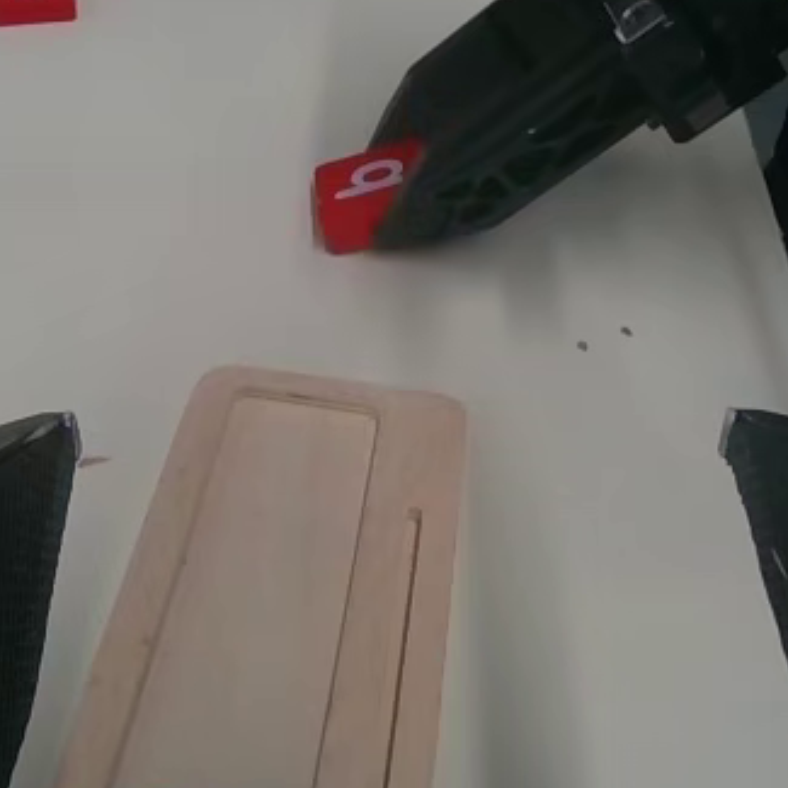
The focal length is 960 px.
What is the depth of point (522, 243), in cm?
25.4
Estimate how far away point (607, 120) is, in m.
0.21
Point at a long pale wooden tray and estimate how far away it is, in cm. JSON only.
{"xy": [263, 692], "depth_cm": 16.3}
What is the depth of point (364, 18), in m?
0.34
